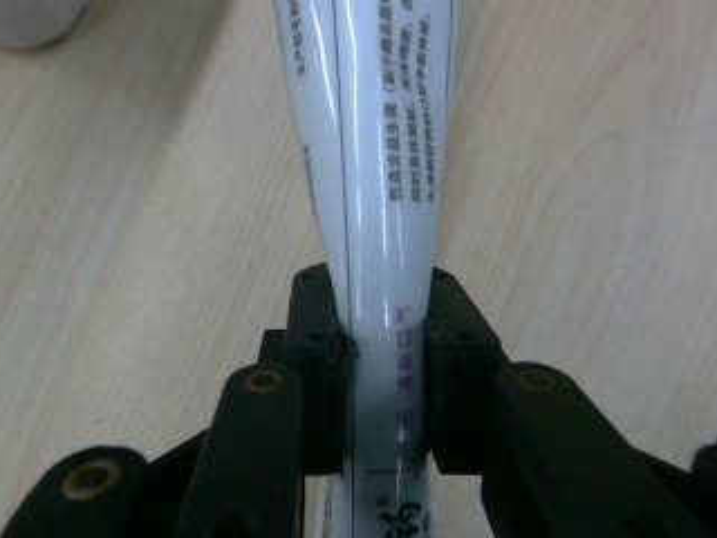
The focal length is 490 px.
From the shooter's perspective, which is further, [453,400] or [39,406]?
[39,406]

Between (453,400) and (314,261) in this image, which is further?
(314,261)

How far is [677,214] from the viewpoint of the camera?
0.152 m

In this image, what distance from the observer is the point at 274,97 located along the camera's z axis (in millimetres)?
145

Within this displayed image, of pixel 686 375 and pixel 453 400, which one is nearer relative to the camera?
pixel 453 400

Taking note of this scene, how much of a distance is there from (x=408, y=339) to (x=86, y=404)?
0.373ft

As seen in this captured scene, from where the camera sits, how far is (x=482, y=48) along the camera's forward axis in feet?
0.491

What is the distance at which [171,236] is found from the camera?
0.467ft

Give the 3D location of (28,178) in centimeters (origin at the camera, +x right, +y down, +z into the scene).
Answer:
(-10.0, -2.7, 14.0)

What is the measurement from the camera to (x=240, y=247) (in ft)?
0.471

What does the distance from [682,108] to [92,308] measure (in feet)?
0.619

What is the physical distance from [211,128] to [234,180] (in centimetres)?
1.7

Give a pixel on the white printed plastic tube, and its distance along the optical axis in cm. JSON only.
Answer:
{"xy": [384, 169], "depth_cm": 7.1}

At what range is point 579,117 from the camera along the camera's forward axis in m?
0.151

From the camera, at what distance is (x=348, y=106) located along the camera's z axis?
0.232 feet

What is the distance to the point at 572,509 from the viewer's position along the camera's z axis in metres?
0.049

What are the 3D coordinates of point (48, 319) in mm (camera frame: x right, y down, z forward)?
(-93, 15, 139)

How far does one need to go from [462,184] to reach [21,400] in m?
0.147
